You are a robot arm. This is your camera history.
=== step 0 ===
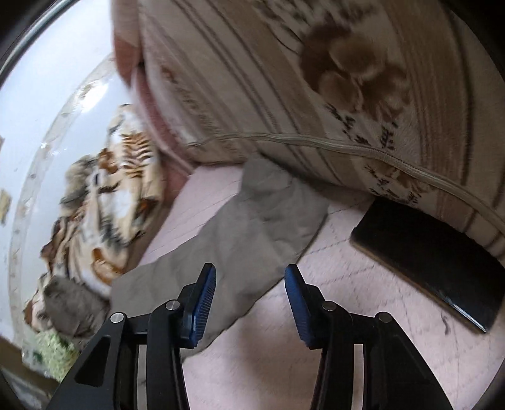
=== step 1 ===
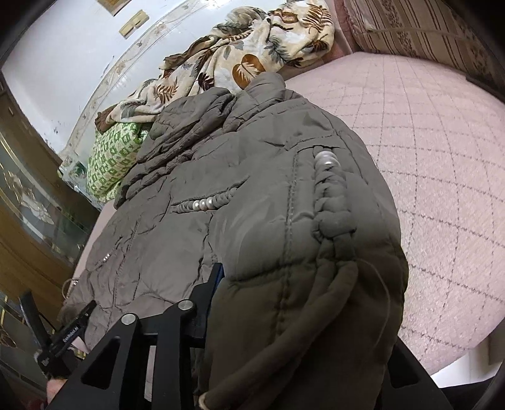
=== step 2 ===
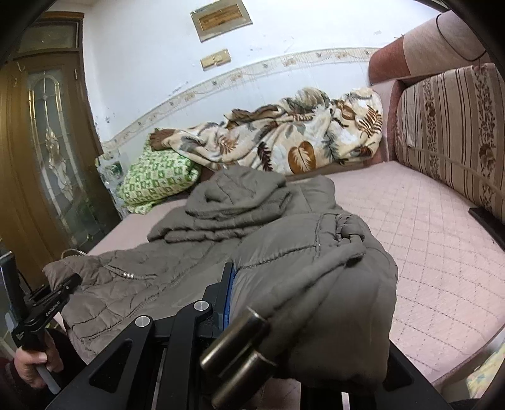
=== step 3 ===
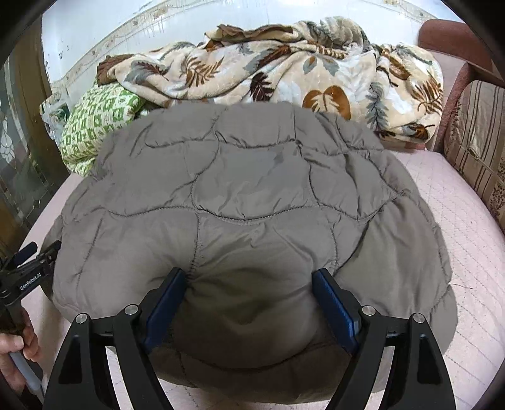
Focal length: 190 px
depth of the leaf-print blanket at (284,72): 13.6 inches.
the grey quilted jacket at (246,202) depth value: 5.4 inches.
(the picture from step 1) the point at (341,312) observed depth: 2.0 inches.
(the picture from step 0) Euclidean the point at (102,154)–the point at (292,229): 25.7 inches.
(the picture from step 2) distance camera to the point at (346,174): 24.5 inches.
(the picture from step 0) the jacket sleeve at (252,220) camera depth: 8.9 inches.
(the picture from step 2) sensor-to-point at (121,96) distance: 38.8 inches.
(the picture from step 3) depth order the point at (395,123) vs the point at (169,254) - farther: The point at (395,123).
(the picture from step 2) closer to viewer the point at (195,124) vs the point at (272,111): The point at (272,111).
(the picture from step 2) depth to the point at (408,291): 7.1 inches.
